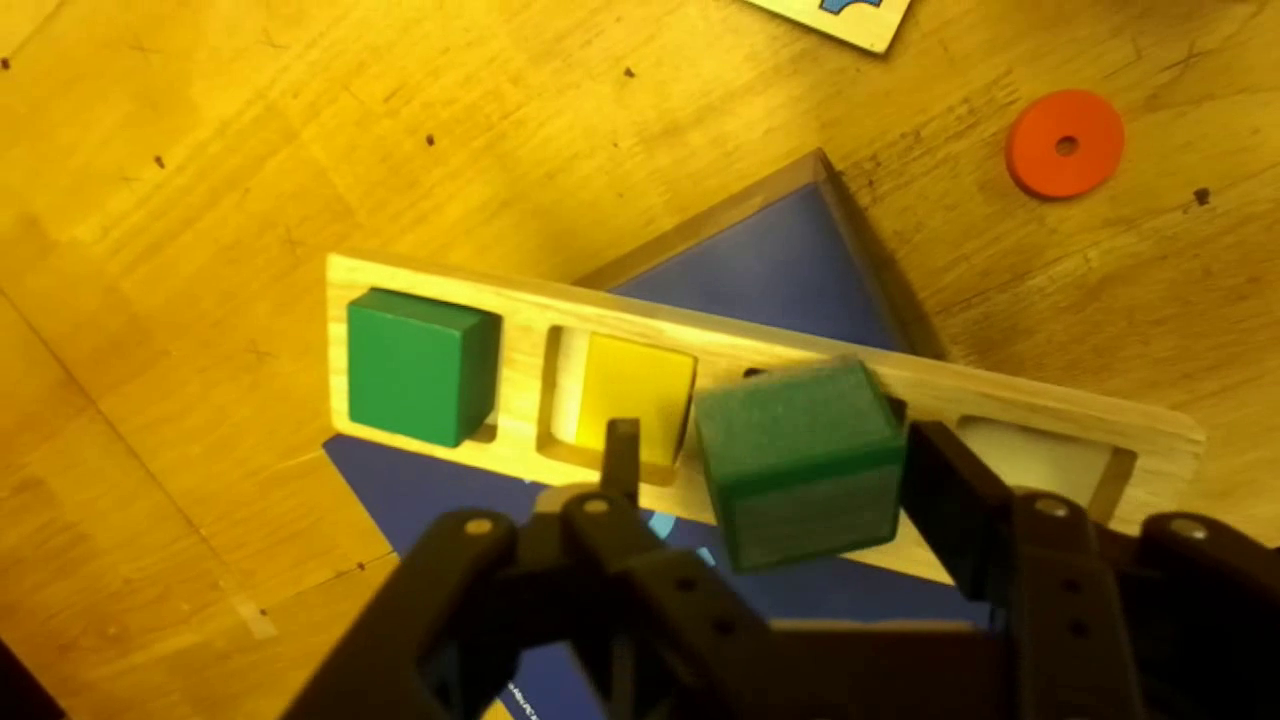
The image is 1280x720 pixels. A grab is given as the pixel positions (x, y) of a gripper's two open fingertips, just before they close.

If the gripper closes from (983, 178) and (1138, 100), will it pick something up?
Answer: Yes

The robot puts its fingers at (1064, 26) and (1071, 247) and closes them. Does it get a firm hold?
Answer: Yes

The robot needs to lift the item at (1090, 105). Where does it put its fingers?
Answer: [[1023, 224], [1097, 56]]

